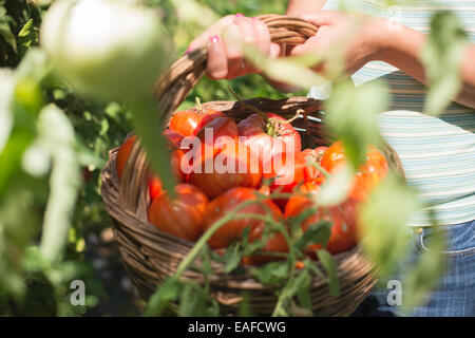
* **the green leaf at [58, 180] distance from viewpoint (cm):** 47.4
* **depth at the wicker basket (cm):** 62.3
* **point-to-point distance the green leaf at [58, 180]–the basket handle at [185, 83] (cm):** 22.5
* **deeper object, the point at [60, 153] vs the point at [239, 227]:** point at [239, 227]
